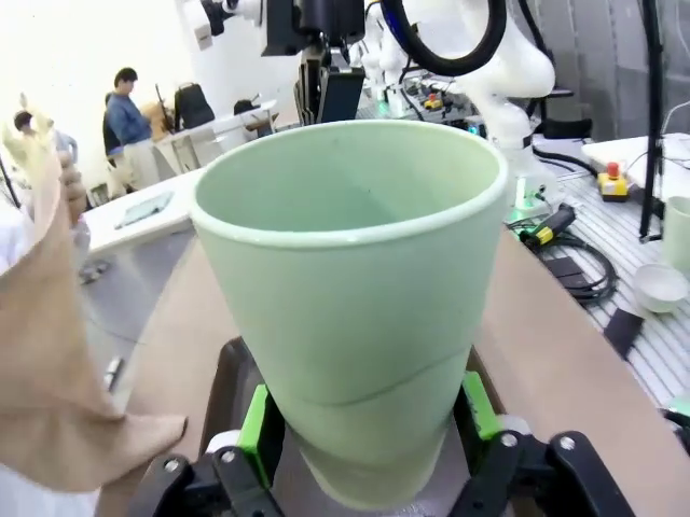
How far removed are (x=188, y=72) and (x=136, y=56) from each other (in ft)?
3.11

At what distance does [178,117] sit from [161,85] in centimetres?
85.0

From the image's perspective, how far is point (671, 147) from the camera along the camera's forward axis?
0.93m

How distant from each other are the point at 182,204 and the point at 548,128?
6.950 feet

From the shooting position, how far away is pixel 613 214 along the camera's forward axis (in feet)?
2.72

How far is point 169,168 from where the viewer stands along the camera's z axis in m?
3.71

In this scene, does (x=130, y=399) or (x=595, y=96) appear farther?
(x=595, y=96)

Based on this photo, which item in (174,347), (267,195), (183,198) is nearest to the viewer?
(267,195)

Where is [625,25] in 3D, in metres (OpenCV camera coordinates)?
(2.379, -2.020, 2.212)

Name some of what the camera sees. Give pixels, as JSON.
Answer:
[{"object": "pale green tumbler", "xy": [352, 291]}, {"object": "tan mat", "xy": [54, 354]}]

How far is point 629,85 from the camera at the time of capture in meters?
2.54

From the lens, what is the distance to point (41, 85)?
3.93 meters

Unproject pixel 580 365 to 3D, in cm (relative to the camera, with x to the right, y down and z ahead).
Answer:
(24.9, 10.6, 35.1)

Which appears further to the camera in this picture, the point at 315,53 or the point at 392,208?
the point at 315,53

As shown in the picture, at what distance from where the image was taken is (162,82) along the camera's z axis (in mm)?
3882

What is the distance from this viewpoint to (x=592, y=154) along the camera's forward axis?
1021 millimetres

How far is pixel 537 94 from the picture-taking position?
761 mm

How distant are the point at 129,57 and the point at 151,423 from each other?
535.0 cm
